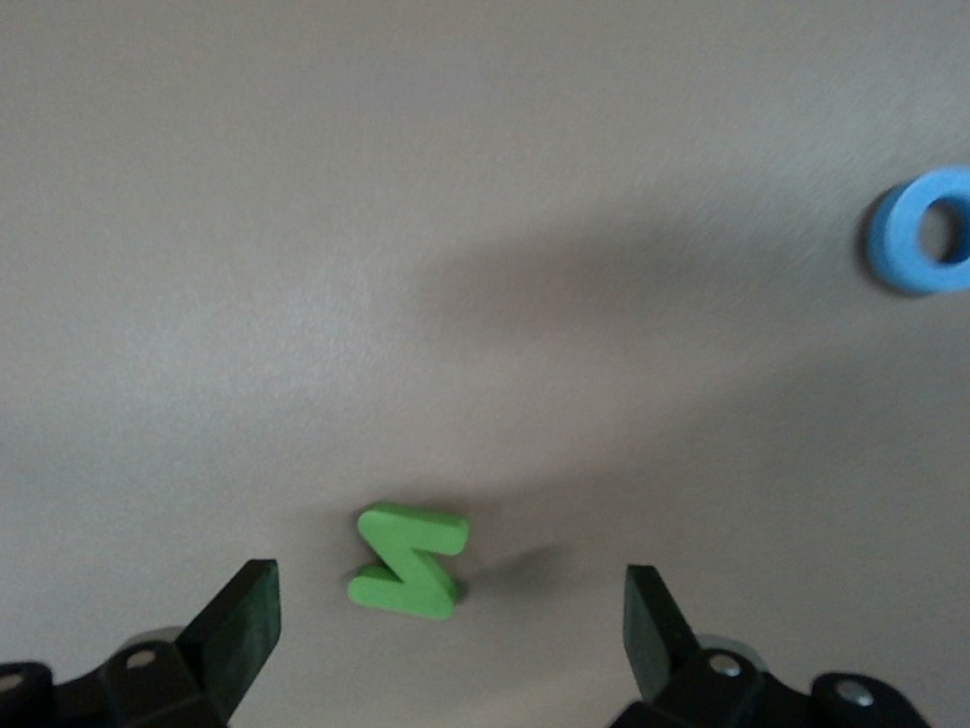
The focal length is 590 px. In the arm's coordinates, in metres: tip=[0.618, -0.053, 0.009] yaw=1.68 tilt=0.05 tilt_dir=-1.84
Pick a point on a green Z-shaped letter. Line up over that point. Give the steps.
Green Z-shaped letter: pixel (405, 561)
Going straight down, the gripper lands at: (457, 573)
Error right in the picture ≈ -0.014 m
Error up in the picture ≈ 0.007 m
Picture right, in the arm's axes = (cos(yaw), sin(yaw)) = (cos(1.68), sin(1.68)) = (-0.109, 0.994)
Picture up, in the arm's axes = (-sin(yaw), cos(yaw)) = (-0.994, -0.109)
Move = error right · picture right + error up · picture up = -0.014 · (-0.109, 0.994) + 0.007 · (-0.994, -0.109) = (-0.005, -0.015) m
Goal = tip + move = (0.618, -0.053) + (-0.005, -0.015) = (0.613, -0.068) m
Length of the move = √((-0.005)² + (-0.015)²) = 0.016 m
Lined up already (within 0.02 m)? 0.016 < 0.02, so yes
